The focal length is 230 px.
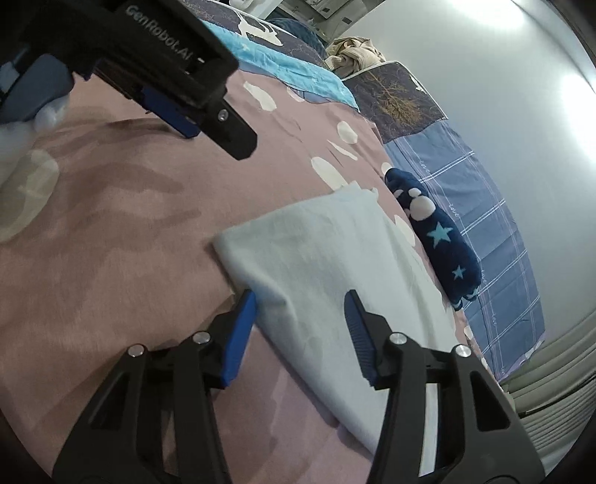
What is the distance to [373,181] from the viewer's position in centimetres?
41.0

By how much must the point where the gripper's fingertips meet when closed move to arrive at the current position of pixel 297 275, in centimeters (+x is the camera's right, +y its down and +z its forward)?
(-0.2, -1.2, 1.0)

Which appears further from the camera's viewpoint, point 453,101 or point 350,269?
point 453,101

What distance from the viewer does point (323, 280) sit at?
15.0 centimetres

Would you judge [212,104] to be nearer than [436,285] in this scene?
Yes

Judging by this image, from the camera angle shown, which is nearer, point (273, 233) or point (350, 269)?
point (273, 233)

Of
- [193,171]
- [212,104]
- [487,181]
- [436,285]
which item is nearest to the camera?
[212,104]

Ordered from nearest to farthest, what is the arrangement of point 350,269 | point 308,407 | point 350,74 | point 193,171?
point 308,407 → point 193,171 → point 350,269 → point 350,74

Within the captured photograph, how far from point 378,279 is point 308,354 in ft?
0.359

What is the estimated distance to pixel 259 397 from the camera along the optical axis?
9.1cm

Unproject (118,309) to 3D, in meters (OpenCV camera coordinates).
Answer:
(-0.075, 0.031, 0.070)

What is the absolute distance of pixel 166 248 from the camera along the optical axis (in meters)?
0.101

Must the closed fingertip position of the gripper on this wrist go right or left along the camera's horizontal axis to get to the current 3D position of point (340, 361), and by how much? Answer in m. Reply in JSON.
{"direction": "right", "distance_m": 0.025}

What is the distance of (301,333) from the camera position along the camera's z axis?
0.394 ft

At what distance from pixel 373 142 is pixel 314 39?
757 mm

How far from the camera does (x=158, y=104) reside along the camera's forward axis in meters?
0.112

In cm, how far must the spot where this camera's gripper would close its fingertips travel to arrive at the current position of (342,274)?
4.5

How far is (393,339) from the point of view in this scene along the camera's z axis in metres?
0.073

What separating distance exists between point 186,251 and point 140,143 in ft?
0.293

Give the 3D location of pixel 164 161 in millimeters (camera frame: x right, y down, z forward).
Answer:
(-89, -50, 128)

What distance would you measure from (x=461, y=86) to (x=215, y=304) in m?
1.589

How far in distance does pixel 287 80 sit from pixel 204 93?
530mm

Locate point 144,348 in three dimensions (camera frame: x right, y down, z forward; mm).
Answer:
(-54, 40, 60)

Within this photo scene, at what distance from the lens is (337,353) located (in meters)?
0.128

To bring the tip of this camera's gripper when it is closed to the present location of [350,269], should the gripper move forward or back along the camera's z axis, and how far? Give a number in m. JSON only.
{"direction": "forward", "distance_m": 0.041}

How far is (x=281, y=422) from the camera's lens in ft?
0.289

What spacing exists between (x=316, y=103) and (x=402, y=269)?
469 mm
